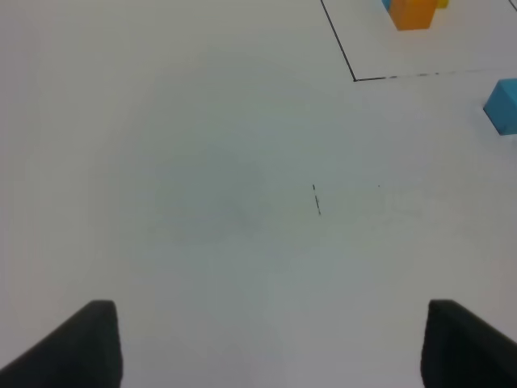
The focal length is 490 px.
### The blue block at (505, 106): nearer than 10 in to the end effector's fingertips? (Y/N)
N

